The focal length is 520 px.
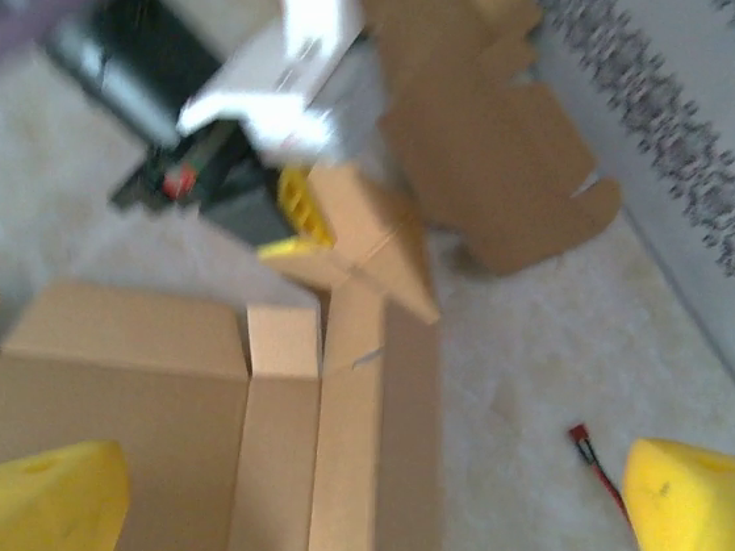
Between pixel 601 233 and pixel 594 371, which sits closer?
pixel 594 371

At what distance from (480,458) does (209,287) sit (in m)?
0.24

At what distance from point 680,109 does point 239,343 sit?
1.561ft

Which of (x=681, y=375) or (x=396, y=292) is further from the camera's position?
(x=681, y=375)

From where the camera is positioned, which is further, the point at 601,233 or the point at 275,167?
the point at 601,233

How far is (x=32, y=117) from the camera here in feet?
1.29

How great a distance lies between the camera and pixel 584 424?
1.403ft

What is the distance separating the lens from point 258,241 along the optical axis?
0.27 meters

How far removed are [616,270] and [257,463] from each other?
0.39 metres

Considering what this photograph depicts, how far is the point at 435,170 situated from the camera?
0.49 meters

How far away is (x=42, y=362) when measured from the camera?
325 millimetres

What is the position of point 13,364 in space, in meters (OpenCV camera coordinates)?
(-0.218, 0.055, 0.319)

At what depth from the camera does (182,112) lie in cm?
22.0

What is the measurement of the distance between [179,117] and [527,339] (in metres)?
0.34

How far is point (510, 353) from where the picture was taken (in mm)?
436

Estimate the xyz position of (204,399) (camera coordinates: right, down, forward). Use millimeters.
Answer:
(-109, 82, 346)

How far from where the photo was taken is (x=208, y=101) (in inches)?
7.98

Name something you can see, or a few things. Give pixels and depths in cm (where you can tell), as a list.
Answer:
- red plug (587, 445): 41.4 cm
- box wall (362, 451)
